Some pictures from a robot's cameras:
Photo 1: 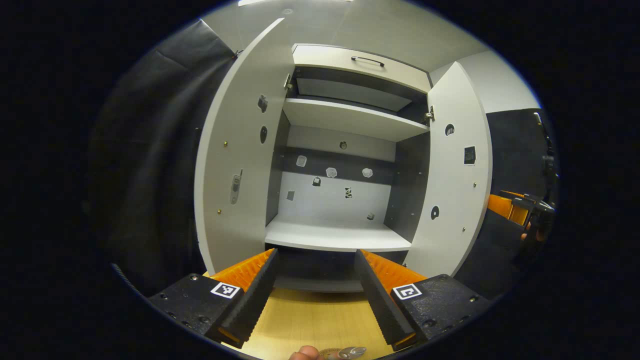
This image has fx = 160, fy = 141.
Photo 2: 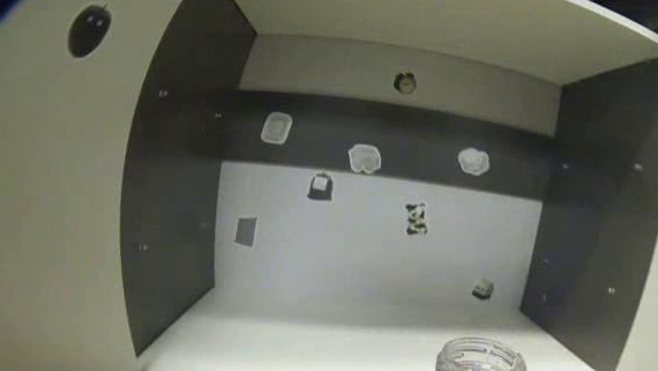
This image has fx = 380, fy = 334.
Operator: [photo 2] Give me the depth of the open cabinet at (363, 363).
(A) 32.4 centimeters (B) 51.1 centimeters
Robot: (A)
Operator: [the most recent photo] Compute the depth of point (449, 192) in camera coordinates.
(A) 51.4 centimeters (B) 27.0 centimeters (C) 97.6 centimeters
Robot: (A)
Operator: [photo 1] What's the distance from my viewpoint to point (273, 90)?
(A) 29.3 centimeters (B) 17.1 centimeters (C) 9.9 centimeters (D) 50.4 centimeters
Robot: (A)
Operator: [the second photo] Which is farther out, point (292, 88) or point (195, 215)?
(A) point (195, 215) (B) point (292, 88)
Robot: (B)
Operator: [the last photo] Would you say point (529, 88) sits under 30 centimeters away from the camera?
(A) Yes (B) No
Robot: (B)
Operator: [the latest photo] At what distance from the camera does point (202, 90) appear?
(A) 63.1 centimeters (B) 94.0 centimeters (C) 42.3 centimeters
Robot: (C)
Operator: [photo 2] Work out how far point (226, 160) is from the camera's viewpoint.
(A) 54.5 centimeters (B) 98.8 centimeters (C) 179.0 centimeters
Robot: (A)
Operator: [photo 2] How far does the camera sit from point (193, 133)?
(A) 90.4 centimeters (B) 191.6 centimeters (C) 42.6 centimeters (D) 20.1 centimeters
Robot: (C)
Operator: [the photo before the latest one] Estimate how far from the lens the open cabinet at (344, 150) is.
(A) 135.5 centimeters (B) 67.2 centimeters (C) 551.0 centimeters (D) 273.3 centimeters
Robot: (B)
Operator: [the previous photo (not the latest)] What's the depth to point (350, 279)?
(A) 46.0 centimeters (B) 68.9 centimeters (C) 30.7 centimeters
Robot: (A)
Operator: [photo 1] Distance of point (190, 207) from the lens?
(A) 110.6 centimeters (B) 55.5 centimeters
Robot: (B)
